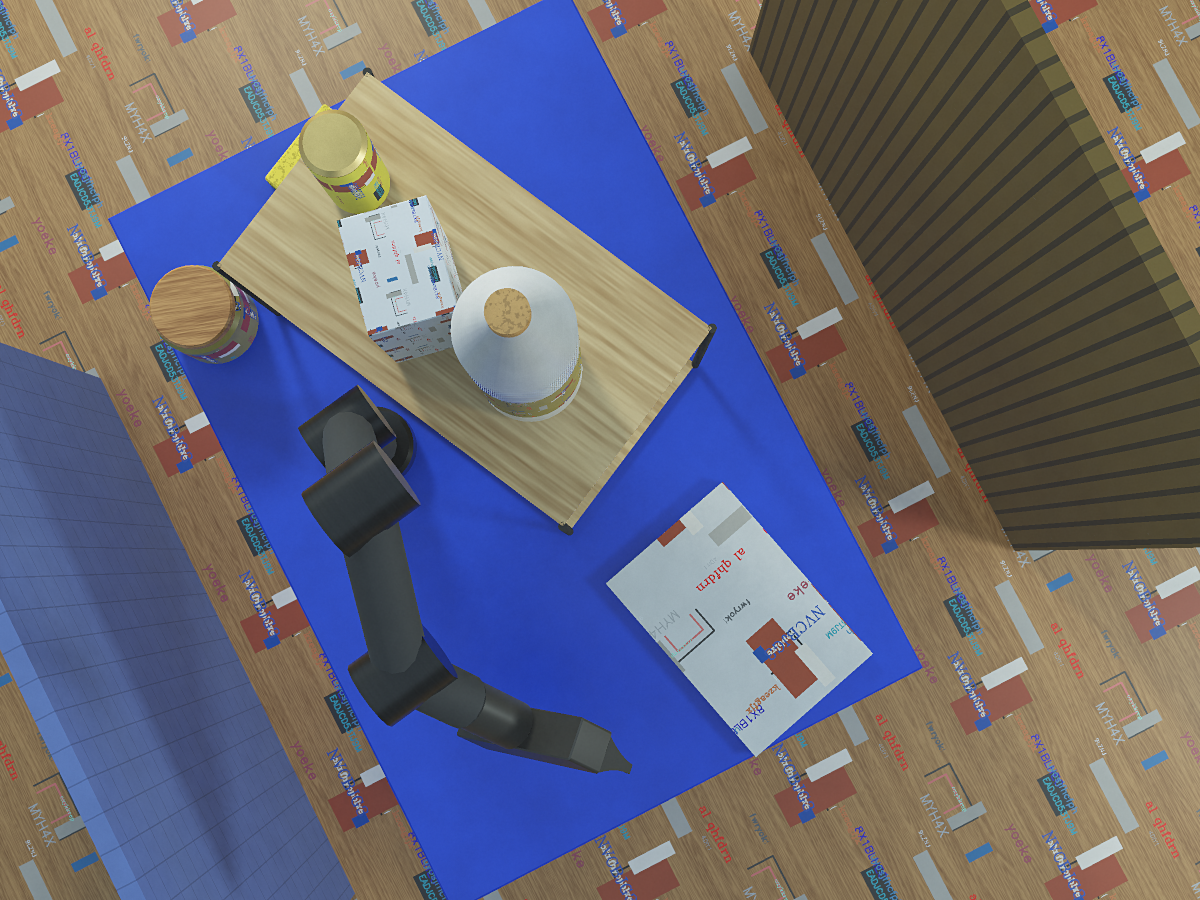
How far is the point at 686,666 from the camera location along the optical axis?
1523 millimetres

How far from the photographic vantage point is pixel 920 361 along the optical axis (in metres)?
2.13

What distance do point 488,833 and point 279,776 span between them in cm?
60.6

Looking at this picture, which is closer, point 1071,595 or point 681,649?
point 681,649

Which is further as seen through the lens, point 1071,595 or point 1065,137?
point 1071,595

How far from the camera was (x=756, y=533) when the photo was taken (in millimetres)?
1532

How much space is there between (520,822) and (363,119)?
0.69 meters

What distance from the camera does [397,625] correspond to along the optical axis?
1.16 meters

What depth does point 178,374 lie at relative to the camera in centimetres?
216.6

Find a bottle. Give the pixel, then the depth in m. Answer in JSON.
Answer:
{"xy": [519, 342], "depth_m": 1.023}

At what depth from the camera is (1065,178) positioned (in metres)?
1.35

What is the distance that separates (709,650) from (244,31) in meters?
1.21

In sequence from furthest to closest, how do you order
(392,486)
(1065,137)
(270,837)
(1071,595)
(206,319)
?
1. (1071,595)
2. (270,837)
3. (206,319)
4. (1065,137)
5. (392,486)

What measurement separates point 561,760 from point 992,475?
1001 millimetres

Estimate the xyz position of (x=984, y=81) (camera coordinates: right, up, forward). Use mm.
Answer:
(353, 338, 1423)

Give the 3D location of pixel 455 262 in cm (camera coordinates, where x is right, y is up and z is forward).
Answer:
(-12.2, 15.9, 131.3)

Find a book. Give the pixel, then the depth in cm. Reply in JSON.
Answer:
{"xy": [739, 619], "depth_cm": 152.6}

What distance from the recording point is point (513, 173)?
5.150 feet

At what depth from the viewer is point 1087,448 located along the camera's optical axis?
64.88 inches
